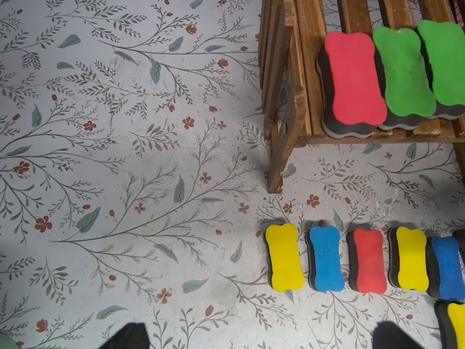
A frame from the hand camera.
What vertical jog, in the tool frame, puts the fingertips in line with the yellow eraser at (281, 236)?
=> down 3.1 inches
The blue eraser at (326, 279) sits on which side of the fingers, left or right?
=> right
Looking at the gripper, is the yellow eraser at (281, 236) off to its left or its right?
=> right
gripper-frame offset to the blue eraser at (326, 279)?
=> right 3.2 inches, then down 4.6 inches, then forward 5.7 inches
